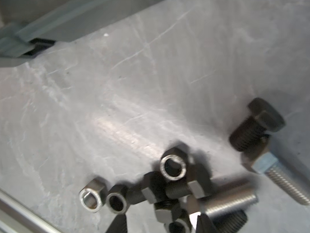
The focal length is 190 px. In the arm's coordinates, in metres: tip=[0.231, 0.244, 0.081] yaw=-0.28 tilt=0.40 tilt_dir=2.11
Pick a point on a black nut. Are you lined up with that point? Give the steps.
Black nut: pixel (178, 228)
Where the gripper would land: (181, 170)
Offset right in the image: about -0.003 m
Offset up in the image: about -0.053 m
Image right, in the arm's axes = (cos(yaw), sin(yaw)) = (cos(-0.28), sin(-0.28)) = (0.961, -0.276)
Image up, in the arm's axes = (-sin(yaw), cos(yaw)) = (0.276, 0.961)
Move = offset right * image right + offset up * image up = -0.003 * (0.961, -0.276) + (-0.053) * (0.276, 0.961) = (-0.018, -0.050) m
Goal = tip + move = (0.231, 0.244) + (-0.018, -0.050) = (0.213, 0.194) m
Distance to move = sqrt((-0.018)^2 + (-0.050)^2) = 0.053 m
Lined up (within 0.02 m)? 0.053 >= 0.02, so no
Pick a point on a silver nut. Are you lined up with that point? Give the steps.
Silver nut: pixel (92, 199)
Where the gripper would land: (181, 170)
Offset right in the image: about -0.084 m
Offset up in the image: about -0.041 m
Image right, in the arm's axes = (cos(yaw), sin(yaw)) = (cos(-0.28), sin(-0.28)) = (0.961, -0.276)
Image up, in the arm's axes = (-sin(yaw), cos(yaw)) = (0.276, 0.961)
Move = offset right * image right + offset up * image up = -0.084 * (0.961, -0.276) + (-0.041) * (0.276, 0.961) = (-0.092, -0.016) m
Goal = tip + move = (0.231, 0.244) + (-0.092, -0.016) = (0.139, 0.228) m
Distance to move = sqrt((-0.092)^2 + (-0.016)^2) = 0.093 m
Lined up (within 0.02 m)? 0.093 >= 0.02, so no
